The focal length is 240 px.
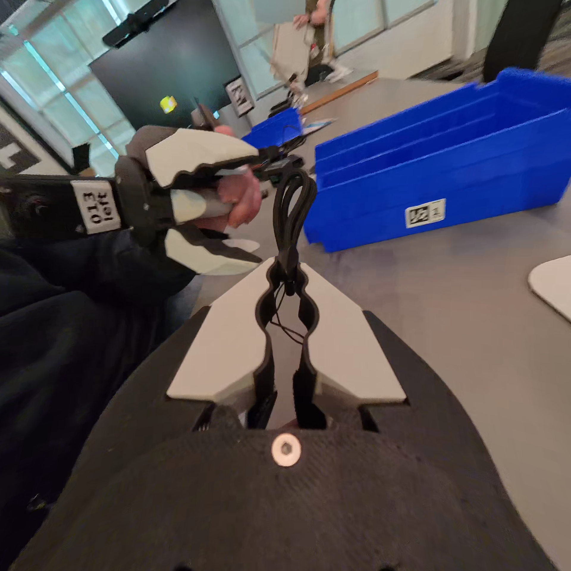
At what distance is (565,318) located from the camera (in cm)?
18.5

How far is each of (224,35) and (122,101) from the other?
1.503 metres

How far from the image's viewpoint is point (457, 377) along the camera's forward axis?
18.5cm

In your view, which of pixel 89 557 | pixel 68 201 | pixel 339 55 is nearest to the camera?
pixel 89 557

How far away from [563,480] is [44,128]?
20.560 ft

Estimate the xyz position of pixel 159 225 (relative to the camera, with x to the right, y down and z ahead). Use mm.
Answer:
(-101, -48, 191)

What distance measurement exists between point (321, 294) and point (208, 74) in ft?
12.728

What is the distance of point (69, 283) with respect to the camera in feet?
1.184

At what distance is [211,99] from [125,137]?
8.245 feet

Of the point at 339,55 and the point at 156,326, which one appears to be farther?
the point at 339,55

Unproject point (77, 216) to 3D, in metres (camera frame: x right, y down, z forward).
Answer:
(-0.156, -0.051, 0.179)

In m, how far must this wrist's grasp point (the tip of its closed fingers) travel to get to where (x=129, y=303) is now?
0.371

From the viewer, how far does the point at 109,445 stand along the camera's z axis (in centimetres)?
5.3

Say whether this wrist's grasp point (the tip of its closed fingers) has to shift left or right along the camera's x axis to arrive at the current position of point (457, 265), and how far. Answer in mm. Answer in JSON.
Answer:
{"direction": "right", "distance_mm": 185}

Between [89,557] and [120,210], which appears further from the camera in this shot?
[120,210]

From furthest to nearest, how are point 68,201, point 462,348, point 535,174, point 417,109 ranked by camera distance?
point 417,109 > point 535,174 > point 462,348 > point 68,201

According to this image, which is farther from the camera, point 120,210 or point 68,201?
point 120,210

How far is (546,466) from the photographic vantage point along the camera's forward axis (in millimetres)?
138

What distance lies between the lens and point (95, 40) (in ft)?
11.928

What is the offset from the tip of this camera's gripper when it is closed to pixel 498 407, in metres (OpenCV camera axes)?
(0.146, 0.098, 0.011)

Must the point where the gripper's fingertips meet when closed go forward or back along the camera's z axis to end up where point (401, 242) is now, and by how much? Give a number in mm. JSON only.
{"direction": "forward", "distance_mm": 166}

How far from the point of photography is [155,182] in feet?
0.588

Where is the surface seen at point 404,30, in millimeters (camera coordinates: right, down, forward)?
(1784, -3838, 3606)

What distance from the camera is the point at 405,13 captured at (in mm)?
3535

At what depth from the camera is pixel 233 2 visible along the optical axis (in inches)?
136.07

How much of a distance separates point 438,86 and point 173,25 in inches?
130.89

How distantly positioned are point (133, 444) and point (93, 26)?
5907 millimetres
